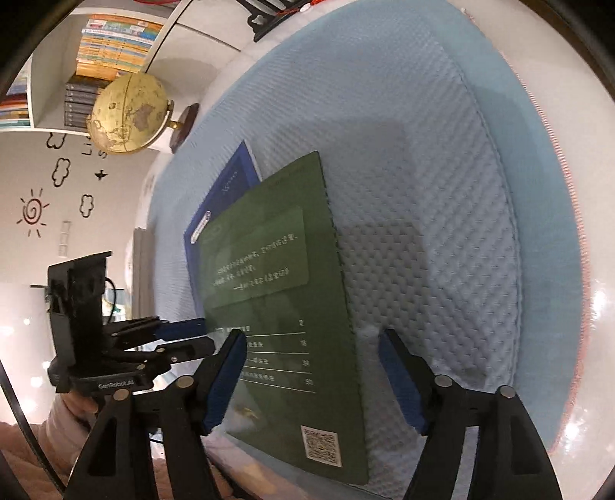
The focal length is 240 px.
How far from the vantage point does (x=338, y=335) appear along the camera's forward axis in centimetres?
13.1

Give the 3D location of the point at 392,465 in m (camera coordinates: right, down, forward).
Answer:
(0.046, 0.114, 0.096)

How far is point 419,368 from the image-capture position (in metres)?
0.076

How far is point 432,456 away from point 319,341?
0.337 feet

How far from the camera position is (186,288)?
0.942 feet

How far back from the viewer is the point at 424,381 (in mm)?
69

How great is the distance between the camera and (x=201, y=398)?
63mm

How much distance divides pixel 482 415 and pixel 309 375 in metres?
0.109

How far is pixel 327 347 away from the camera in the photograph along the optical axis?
135 mm

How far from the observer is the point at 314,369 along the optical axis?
0.139 m

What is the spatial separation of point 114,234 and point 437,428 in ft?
4.787

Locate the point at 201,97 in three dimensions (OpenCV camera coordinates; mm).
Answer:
(-274, -422, 417)

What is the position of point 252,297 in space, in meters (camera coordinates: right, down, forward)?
(-0.048, 0.022, 0.183)

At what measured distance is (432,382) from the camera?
0.067 metres

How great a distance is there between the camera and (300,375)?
0.147 metres

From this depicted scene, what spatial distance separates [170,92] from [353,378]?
0.651 m
